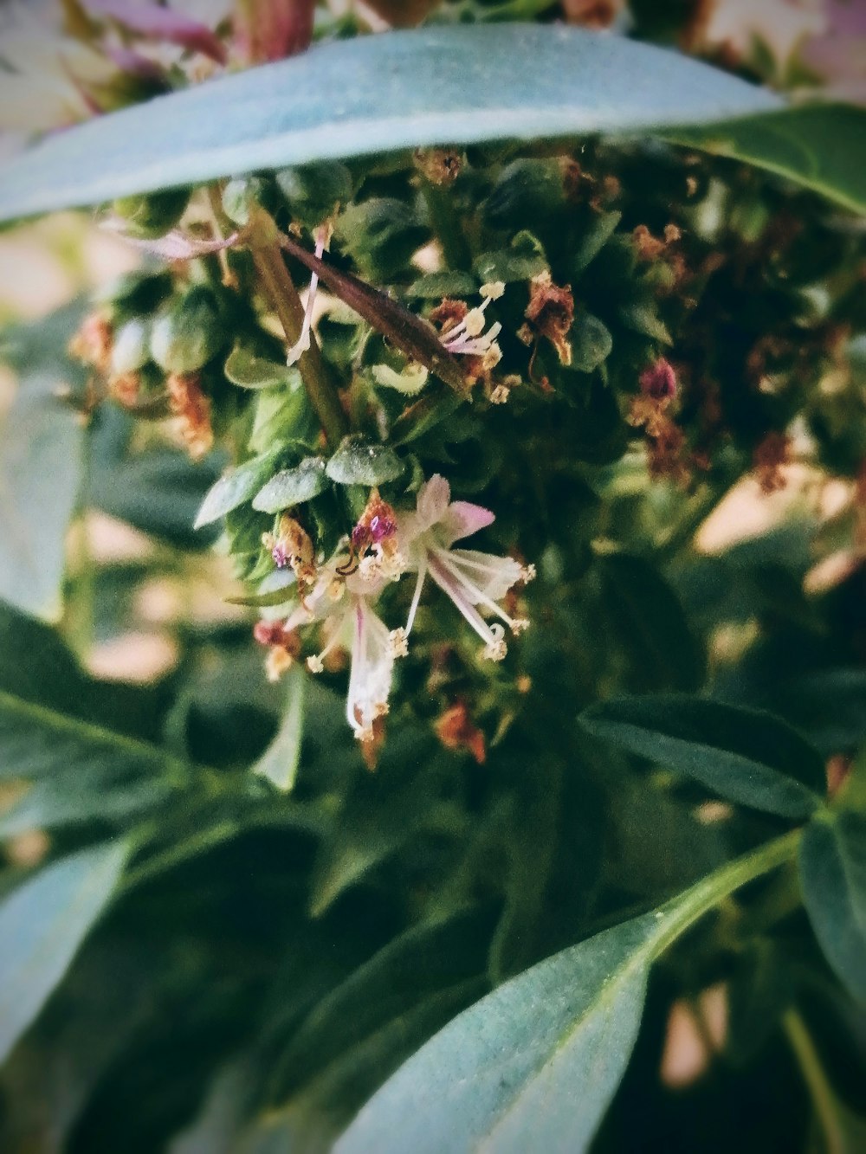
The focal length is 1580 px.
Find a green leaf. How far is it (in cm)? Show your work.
Location: (719, 749)
Endpoints: (594, 705), (824, 786)
Size in the image = sqrt((824 - 594)**2 + (786 - 705)**2) = 244 px
Actual size ~ 1.8 cm
Depth = focal length * actual size / size in the image = 1580 * 1.8 / 244 = 11.7 cm
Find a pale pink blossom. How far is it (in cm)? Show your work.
Location: (457, 565)
Endpoints: (421, 489), (504, 655)
Size in the image = sqrt((504 - 421)**2 + (655 - 489)**2) = 186 px
Actual size ~ 1.3 cm
Depth = focal length * actual size / size in the image = 1580 * 1.3 / 186 = 11.0 cm
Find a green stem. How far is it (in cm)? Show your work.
Location: (293, 332)
Endpoints: (262, 231), (339, 443)
Size in the image = sqrt((339 - 262)**2 + (443 - 231)**2) = 226 px
Actual size ~ 1.5 cm
Depth = focal length * actual size / size in the image = 1580 * 1.5 / 226 = 10.5 cm
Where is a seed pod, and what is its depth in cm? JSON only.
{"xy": [189, 332], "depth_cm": 10.6}
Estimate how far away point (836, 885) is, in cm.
11.0
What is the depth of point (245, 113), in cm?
9.2
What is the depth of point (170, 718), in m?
0.136
